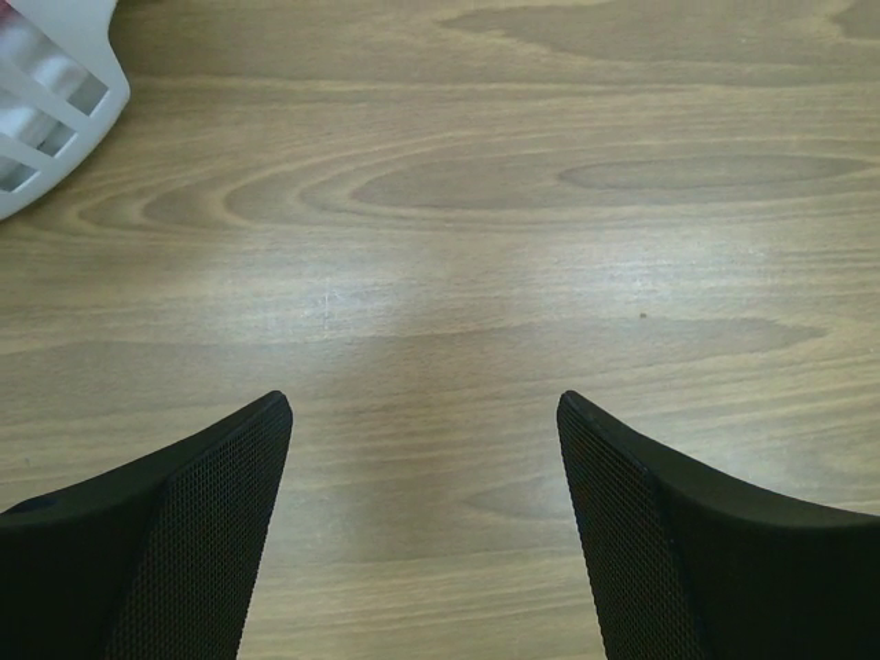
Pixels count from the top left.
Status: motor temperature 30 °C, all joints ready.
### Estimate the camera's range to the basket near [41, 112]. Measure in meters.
0.186m

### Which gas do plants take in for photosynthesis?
Plants take in carbon dioxide for photosynthesis.

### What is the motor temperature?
30 °C

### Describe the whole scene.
A brown wood-grain surface fills most of the view, with soft light reflecting off it. Two black textured gripper fingers reach in from the bottom corners. Part of a white plastic object with slots, like a basket, shows at the top left.

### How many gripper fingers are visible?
There are two gripper fingers visible.

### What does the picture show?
A mostly bare wood-grain surface is seen past two dark gripper fingers, with part of a white slotted object in a corner.

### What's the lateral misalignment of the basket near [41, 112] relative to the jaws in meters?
left: 0.134m

